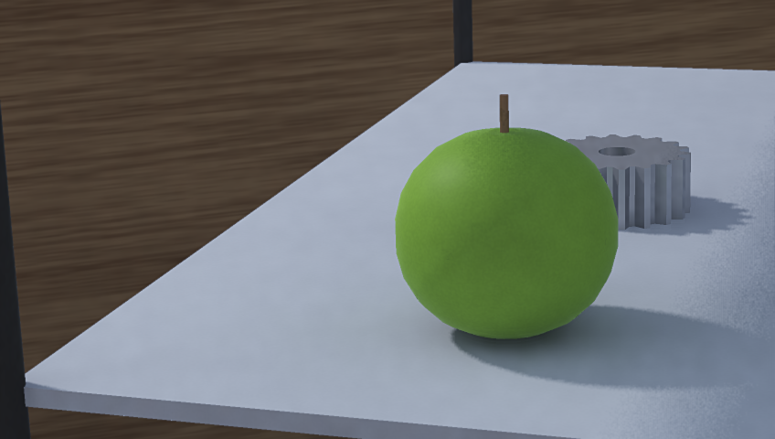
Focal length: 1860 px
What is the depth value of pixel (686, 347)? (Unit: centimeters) 49.8
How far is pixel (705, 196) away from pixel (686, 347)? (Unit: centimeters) 15.4
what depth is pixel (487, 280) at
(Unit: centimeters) 48.2
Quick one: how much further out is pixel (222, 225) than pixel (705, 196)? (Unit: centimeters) 42.2
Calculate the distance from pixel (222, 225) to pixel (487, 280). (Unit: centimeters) 59.6
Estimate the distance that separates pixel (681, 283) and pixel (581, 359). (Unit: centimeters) 7.1
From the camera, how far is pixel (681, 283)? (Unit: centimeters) 55.1
